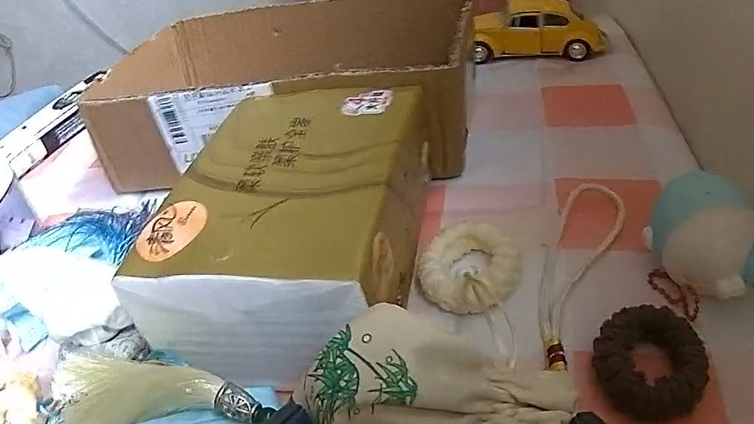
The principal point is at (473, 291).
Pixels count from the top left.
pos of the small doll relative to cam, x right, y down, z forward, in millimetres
98, -17, 205
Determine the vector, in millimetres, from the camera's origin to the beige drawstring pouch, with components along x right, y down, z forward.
-3, 30, 127
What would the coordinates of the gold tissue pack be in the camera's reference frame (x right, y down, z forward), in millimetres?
-53, -25, 192
